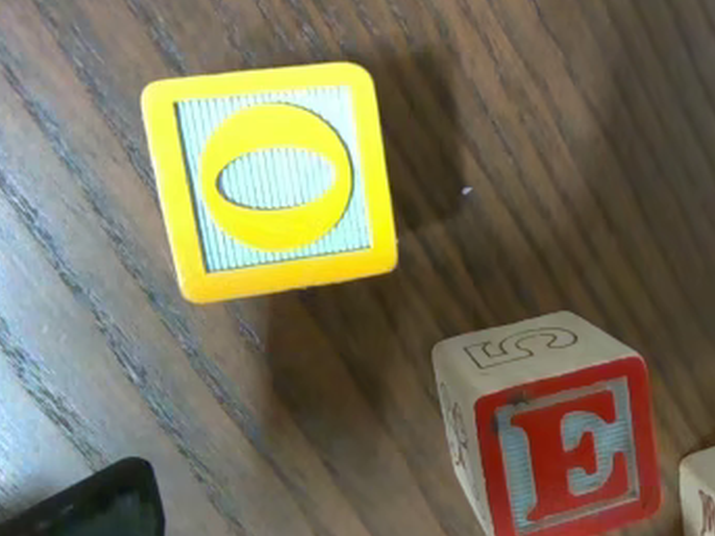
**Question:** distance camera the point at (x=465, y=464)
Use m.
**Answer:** 0.119 m.

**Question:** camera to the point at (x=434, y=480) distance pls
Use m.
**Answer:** 0.136 m.

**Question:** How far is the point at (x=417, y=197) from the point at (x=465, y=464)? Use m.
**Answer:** 0.049 m.

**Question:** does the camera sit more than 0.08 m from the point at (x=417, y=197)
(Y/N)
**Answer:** Y.

